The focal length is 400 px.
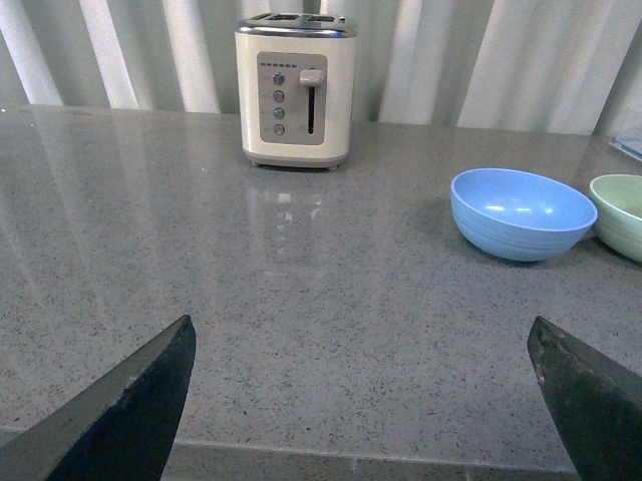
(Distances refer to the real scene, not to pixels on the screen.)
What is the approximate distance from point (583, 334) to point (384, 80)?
1.967 feet

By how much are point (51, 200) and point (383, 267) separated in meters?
0.40

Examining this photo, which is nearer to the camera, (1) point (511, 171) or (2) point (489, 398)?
(2) point (489, 398)

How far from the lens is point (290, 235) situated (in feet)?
1.38

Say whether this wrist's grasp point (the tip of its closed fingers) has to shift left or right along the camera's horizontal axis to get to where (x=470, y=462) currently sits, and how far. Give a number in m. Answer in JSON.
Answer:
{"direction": "right", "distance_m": 0.076}

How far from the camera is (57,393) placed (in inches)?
9.91

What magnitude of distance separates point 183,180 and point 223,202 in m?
0.09

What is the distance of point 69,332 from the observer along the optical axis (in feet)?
0.97

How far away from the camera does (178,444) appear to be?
228mm

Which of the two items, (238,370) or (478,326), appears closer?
(238,370)

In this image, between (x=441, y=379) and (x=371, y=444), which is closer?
(x=371, y=444)

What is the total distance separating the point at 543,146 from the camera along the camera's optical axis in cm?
71.0

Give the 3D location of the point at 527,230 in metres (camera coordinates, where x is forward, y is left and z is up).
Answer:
(0.339, -0.176, 0.013)

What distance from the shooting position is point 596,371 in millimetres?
79

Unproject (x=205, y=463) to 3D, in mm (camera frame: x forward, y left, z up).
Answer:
(225, 65, -123)

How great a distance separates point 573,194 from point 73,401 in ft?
1.48

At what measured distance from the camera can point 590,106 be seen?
2.486 ft

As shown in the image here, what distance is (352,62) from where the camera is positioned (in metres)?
0.49

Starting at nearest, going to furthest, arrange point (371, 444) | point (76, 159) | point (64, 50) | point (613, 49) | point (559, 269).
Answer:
point (371, 444) → point (559, 269) → point (76, 159) → point (613, 49) → point (64, 50)

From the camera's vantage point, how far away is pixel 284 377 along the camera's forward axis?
0.27 m

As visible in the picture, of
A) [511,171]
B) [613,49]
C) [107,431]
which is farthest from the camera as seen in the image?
[613,49]

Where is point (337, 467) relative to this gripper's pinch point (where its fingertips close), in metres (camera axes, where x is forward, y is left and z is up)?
(0.122, -0.001, -0.103)

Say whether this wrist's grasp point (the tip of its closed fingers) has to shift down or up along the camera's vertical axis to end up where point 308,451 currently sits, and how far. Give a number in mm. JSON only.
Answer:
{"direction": "down", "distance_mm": 96}

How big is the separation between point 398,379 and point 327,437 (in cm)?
6.4

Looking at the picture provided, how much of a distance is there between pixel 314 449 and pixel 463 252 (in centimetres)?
25.6

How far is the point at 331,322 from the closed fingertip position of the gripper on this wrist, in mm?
215

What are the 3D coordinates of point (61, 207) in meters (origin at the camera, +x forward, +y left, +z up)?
(0.457, 0.298, 0.045)
